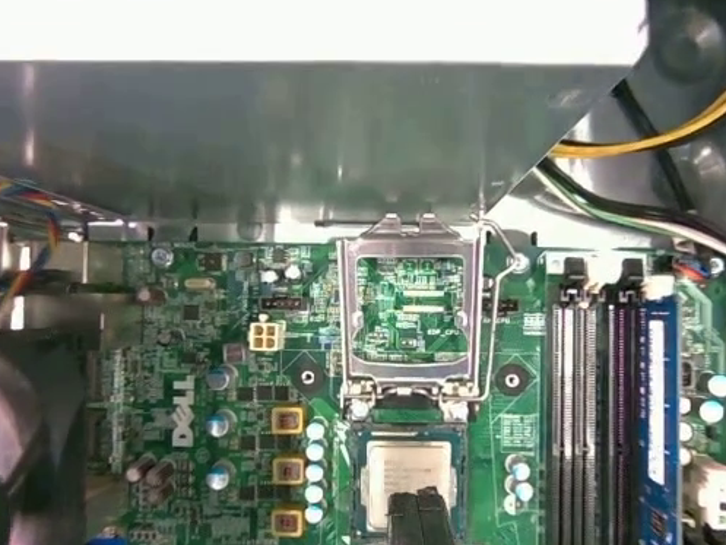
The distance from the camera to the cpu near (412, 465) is 20 centimetres.
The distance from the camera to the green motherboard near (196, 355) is 22 centimetres.
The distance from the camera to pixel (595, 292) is 20 centimetres.
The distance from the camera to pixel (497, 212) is 22 centimetres.
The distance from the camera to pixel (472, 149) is 12 centimetres.
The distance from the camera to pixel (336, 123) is 10 centimetres.
